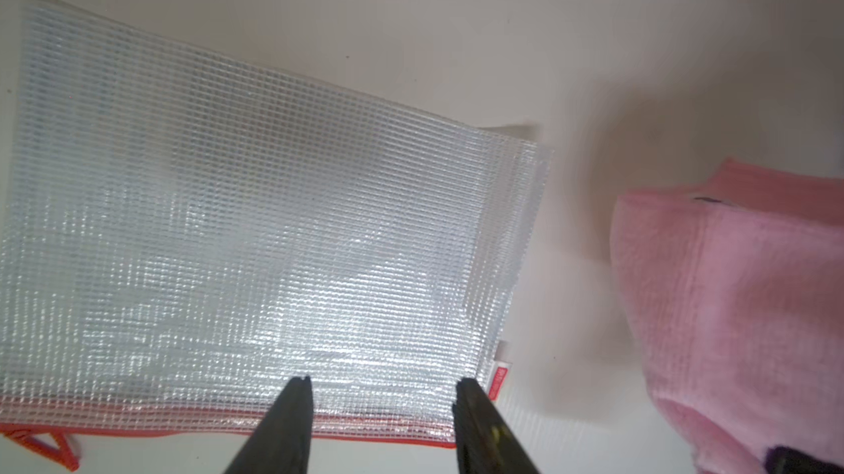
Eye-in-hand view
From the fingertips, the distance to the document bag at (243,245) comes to 103 mm.
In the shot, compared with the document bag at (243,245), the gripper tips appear lower.
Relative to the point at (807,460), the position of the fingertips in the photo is higher.
